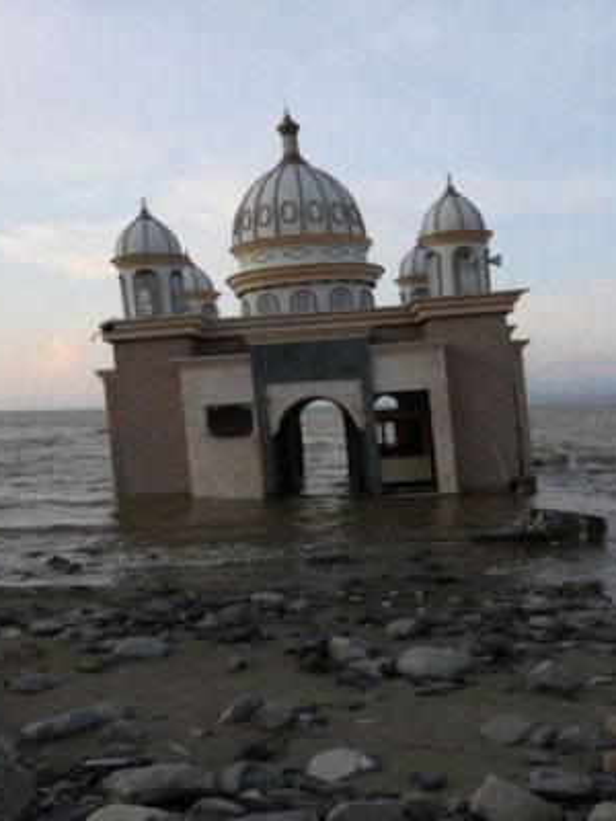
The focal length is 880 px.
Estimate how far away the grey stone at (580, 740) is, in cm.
508.2
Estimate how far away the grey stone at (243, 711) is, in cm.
578.9
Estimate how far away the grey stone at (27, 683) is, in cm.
676.2
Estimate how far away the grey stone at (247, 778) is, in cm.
466.4
